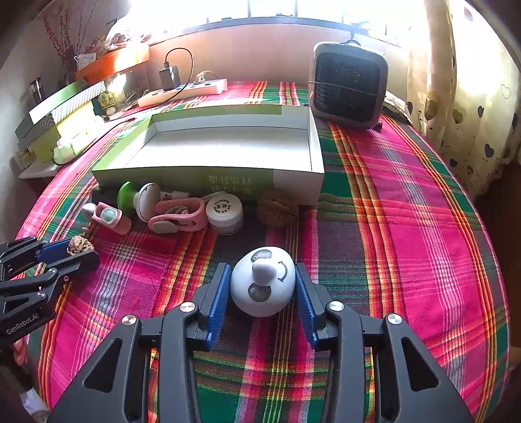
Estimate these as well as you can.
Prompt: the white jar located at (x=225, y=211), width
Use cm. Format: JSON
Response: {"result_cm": 2.6}

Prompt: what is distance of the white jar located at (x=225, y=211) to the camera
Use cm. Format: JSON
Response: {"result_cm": 14.0}

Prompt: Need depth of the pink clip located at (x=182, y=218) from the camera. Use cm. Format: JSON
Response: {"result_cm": 13.9}

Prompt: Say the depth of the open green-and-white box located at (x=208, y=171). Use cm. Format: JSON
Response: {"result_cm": 14.7}

